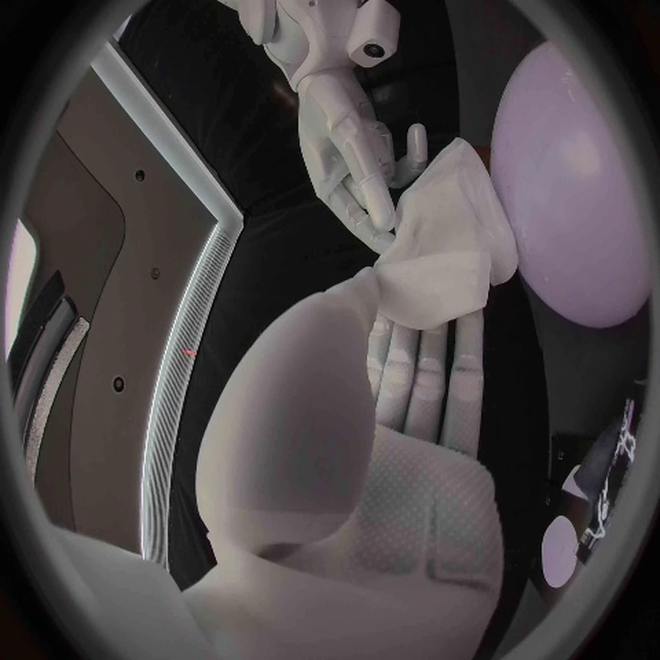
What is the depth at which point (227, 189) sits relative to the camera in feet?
3.977

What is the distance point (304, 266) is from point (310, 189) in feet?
1.562

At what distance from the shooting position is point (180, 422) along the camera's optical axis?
97.1cm

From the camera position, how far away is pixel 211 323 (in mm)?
1135

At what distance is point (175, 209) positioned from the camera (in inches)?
35.58

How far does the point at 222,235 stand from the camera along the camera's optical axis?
4.029 ft

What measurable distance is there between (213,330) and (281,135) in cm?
106.6

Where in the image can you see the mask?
[443, 246]

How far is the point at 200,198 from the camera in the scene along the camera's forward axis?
104.2 centimetres

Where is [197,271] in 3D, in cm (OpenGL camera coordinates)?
(-94.1, 33.3, -109.0)

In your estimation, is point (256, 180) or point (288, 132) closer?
point (288, 132)

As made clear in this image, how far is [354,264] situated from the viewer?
738 mm

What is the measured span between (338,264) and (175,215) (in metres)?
1.170

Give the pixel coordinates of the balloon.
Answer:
[571, 193]

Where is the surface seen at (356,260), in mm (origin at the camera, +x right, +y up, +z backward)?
(103, 230, -739)

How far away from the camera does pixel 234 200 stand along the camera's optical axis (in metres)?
1.290

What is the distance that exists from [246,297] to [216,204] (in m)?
0.761
